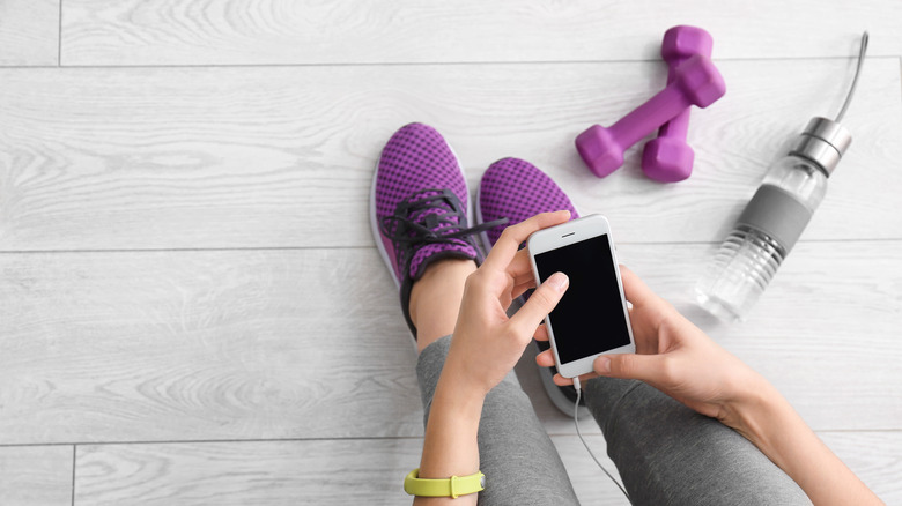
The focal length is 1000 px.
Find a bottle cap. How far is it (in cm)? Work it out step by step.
Position in the image: (822, 143)
Opposite edges: (790, 151), (851, 136)
Apparent size = √((851 − 790)² + (151 − 136)²) = 63 px
True size ≈ 6.3 cm
Distance from the camera = focal length × true size ÷ apparent size = 1000 × 6.3 ÷ 63 = 100.0 cm
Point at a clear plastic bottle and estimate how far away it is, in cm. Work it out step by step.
Position in the image: (771, 222)
Opposite edges: (714, 314), (836, 123)
Apparent size = √((836 − 714)² + (314 − 123)²) = 227 px
True size ≈ 22.8 cm
Distance from the camera = focal length × true size ÷ apparent size = 1000 × 22.8 ÷ 227 = 100.4 cm
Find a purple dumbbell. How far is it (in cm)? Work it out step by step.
Position in the image: (674, 131)
Opposite edges: (664, 181), (688, 27)
Apparent size = √((688 − 664)² + (181 − 27)²) = 156 px
True size ≈ 15.9 cm
Distance from the camera = focal length × true size ÷ apparent size = 1000 × 15.9 ÷ 156 = 101.9 cm
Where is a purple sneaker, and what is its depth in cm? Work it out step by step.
Position in the image: (520, 205)
Opposite edges: (507, 158), (567, 415)
Apparent size = √((567 − 507)² + (415 − 158)²) = 264 px
True size ≈ 27.0 cm
Distance from the camera = focal length × true size ÷ apparent size = 1000 × 27.0 ÷ 264 = 102.3 cm
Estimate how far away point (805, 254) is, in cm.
103.1
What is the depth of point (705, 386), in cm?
79.2
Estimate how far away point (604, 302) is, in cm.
82.4
